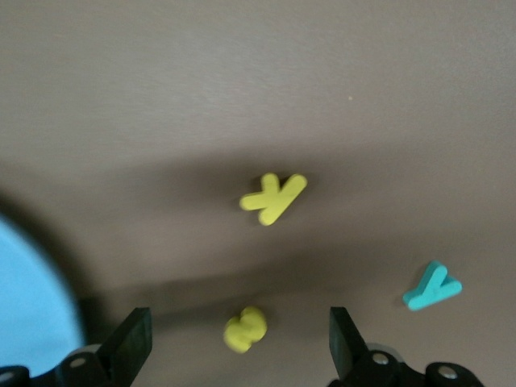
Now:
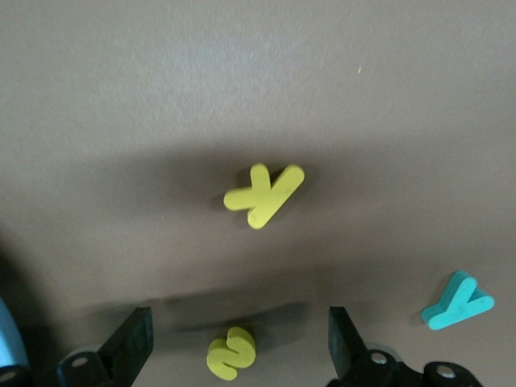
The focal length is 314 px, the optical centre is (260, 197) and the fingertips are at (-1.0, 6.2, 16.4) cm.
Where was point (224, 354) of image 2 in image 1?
[238, 330]
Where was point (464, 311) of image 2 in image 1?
[438, 294]
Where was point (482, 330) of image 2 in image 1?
[453, 310]
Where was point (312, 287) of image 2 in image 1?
[313, 274]
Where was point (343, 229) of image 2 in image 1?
[339, 225]
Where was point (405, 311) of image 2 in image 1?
[390, 295]
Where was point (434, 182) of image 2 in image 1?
[413, 187]
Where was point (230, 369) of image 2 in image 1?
[244, 343]
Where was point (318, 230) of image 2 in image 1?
[317, 227]
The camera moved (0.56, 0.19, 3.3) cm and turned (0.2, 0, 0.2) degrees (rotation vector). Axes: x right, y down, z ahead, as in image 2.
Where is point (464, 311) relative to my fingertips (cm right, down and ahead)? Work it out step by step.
Same point in image 1: (438, 294)
Lens distortion: small
Without the rotation = (438, 294) rotated by (-0.2, 0, -0.2) degrees = (439, 295)
Parallax in x = 439 - 464 = -25 px
Pixels from centre = 439 - 260 = 179 px
Depth = (focal length × move right - pixels from centre × move ahead) / parallax = (314 × 0.56 - 179 × 3.3) / (-25) = (175.84 - 590.7) / (-25) = -414.86 / (-25) = 16.6 cm
Right of the camera ≈ 11.0 cm
Down from the camera ≈ 6.1 cm
From the fingertips = (right, down, depth) - fingertips = (11.0, 6.1, 16.6) - (-1.0, 6.2, 16.4) = (12.0, -0.1, 0.2) cm
Would the fingertips close on that exact spot? no
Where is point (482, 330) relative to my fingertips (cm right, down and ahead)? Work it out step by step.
Same point in image 1: (453, 310)
Lens distortion: small
Without the rotation = (453, 310) rotated by (-0.2, 0, -0.2) degrees = (454, 311)
Parallax in x = 454 - 482 = -28 px
Pixels from centre = 454 - 260 = 194 px
Depth = (focal length × move right - pixels from centre × move ahead) / parallax = (314 × 0.56 - 194 × 3.3) / (-28) = (175.84 - 640.2) / (-28) = -464.36 / (-28) = 16.6 cm
Right of the camera ≈ 11.9 cm
Down from the camera ≈ 7.1 cm
From the fingertips = (right, down, depth) - fingertips = (11.9, 7.1, 16.6) - (-1.0, 6.2, 16.4) = (12.9, 0.9, 0.2) cm
Would the fingertips close on that exact spot? no
